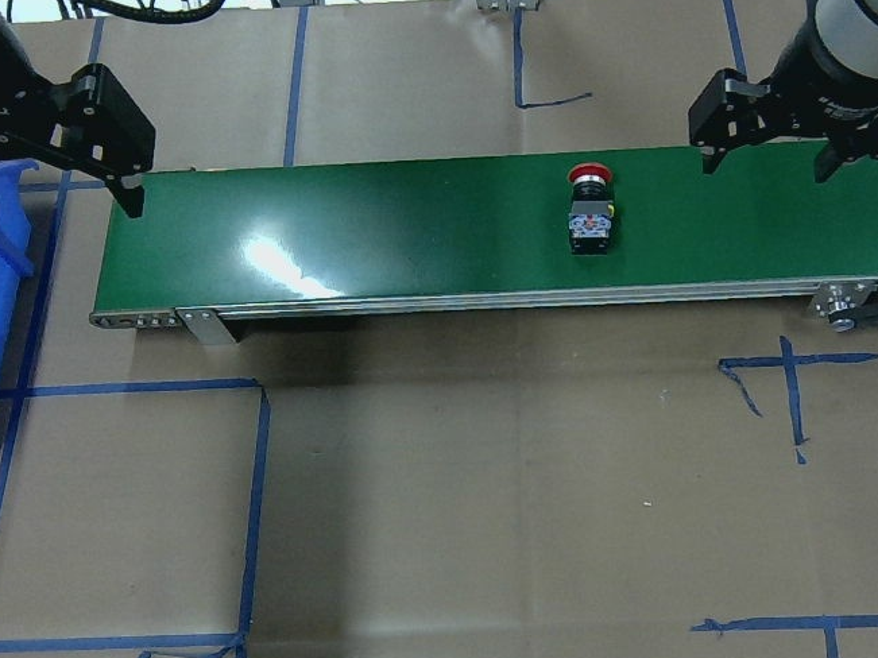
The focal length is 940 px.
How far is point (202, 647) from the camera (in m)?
0.796
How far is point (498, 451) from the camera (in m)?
0.855
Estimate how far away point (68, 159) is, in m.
0.506
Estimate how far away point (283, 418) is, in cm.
87.4
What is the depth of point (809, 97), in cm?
59.1
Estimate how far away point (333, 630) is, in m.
0.797
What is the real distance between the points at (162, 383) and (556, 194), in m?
0.416
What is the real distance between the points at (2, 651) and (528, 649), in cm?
44.7
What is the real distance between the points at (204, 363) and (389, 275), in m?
0.206
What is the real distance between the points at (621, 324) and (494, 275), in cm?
13.6
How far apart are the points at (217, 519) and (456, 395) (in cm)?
24.1
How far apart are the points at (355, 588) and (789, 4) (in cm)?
78.3
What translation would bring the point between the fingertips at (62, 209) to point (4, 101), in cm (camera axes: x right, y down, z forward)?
2.6, -3.1, -11.5
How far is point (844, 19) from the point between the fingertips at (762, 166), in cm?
20.6
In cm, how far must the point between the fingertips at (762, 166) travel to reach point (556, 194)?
21.4
